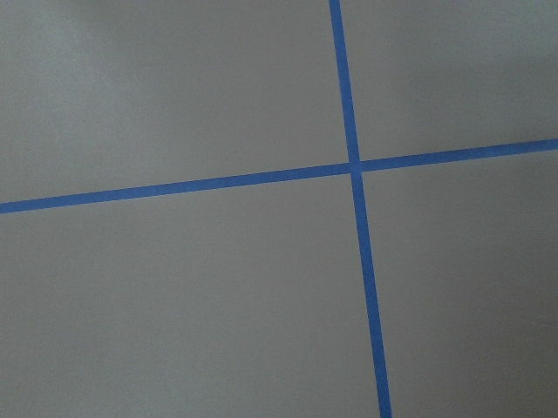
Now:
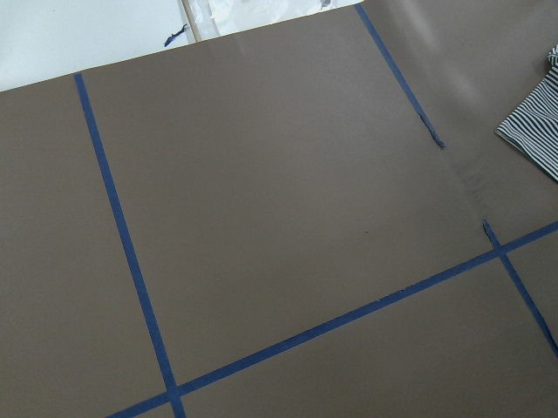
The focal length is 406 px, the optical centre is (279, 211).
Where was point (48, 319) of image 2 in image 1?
[239, 61]
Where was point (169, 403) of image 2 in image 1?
[349, 174]
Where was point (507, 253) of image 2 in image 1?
out of view
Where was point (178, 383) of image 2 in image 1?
[361, 159]
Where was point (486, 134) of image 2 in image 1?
out of view
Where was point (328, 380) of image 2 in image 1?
[530, 204]
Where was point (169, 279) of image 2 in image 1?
[372, 49]
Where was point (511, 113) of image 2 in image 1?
out of view
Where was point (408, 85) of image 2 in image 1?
out of view
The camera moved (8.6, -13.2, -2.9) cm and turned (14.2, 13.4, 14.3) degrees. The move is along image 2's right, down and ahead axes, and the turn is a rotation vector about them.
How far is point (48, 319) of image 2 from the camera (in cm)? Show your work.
Match in image 1: (239, 61)
Lens distortion: small
Corrected for the turn = (239, 61) rotated by (-14.2, -13.4, -14.3) degrees = (120, 188)
Disparity in y = 188 − 319 = -131 px
Pixels from centre = 188 − 211 = -23 px
Depth = (focal length × move down − pixels from centre × move ahead) / disparity = (406 × (-13.2) − (-23) × (-2.9)) / (-131) = (-5359.2 − 66.7) / (-131) = -5425.9 / (-131) = 41.4 cm
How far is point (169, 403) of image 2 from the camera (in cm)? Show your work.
Match in image 1: (349, 174)
Lens distortion: small
Corrected for the turn = (349, 174) rotated by (-14.2, -13.4, -14.3) degrees = (255, 270)
Disparity in y = 270 − 403 = -133 px
Pixels from centre = 270 − 211 = 59 px
Depth = (focal length × move down − pixels from centre × move ahead) / disparity = (406 × (-13.2) − 59 × (-2.9)) / (-133) = (-5359.2 − (-171.1)) / (-133) = -5188.1 / (-133) = 39.0 cm
